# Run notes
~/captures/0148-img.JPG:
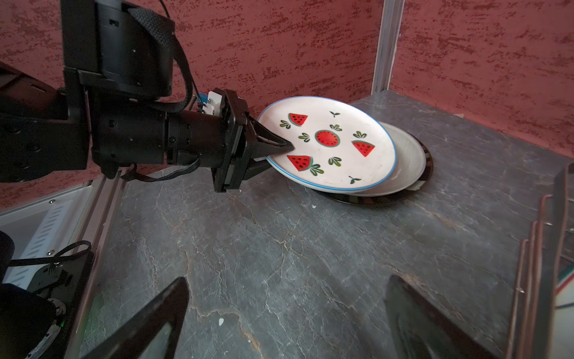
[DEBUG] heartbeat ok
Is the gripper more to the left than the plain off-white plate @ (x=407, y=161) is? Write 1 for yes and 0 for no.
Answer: 1
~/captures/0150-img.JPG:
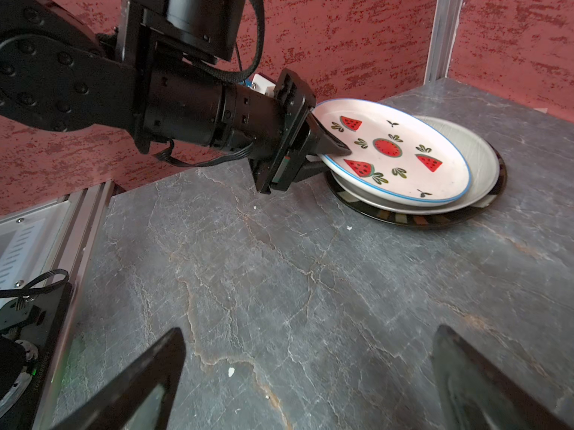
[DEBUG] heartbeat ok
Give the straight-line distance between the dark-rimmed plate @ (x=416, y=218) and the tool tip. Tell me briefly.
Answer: The dark-rimmed plate @ (x=416, y=218) sits 21.7 centimetres from the gripper's fingertips.
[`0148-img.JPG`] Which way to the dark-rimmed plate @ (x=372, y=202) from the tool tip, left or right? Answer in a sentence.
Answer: Relative to the end effector, the dark-rimmed plate @ (x=372, y=202) falls on the right.
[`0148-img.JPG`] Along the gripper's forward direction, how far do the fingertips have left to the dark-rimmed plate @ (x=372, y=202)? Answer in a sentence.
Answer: For the fingertips to be even with the dark-rimmed plate @ (x=372, y=202), the arm must advance 16.6 centimetres.
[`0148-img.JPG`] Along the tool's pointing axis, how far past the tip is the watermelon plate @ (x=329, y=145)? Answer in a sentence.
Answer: The forward offset of the watermelon plate @ (x=329, y=145) from the gripper's fingertips along the approach axis is 22.5 centimetres.
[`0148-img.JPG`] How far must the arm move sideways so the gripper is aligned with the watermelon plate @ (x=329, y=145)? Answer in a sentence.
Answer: Measured left/right from the fingertips, the watermelon plate @ (x=329, y=145) sits 7.2 centimetres right.
